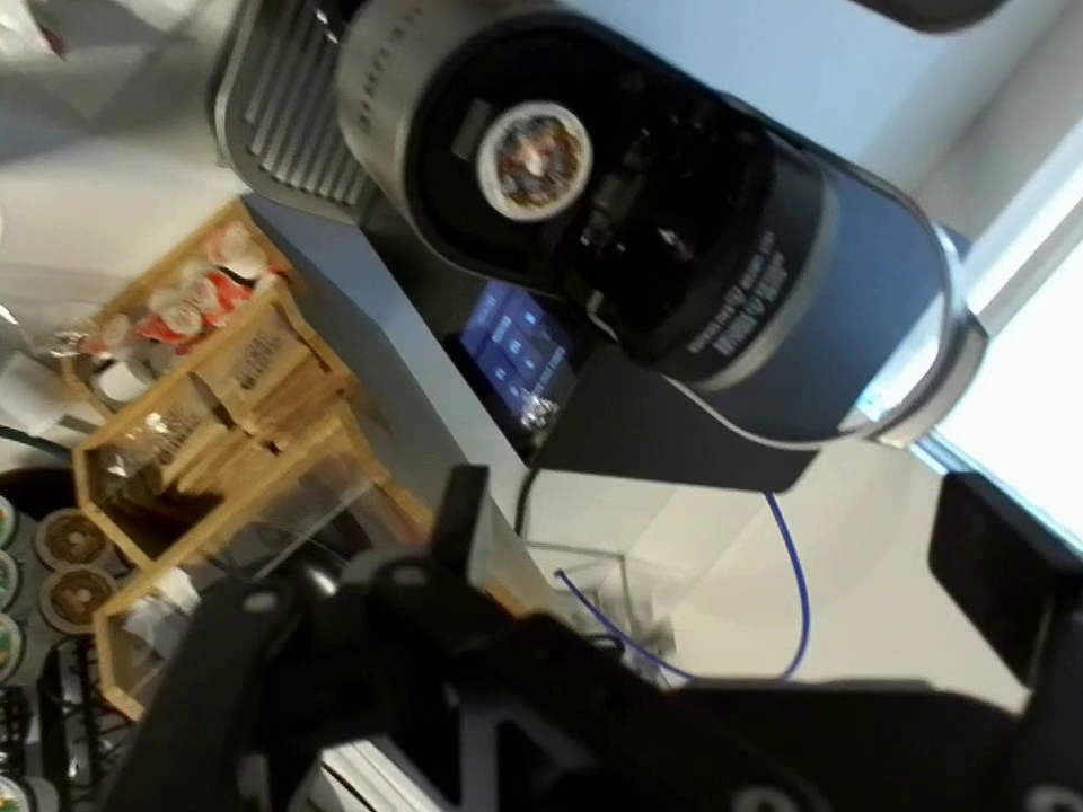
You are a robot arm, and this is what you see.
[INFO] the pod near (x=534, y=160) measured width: 5.1 centimetres
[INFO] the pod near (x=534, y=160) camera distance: 34.6 centimetres
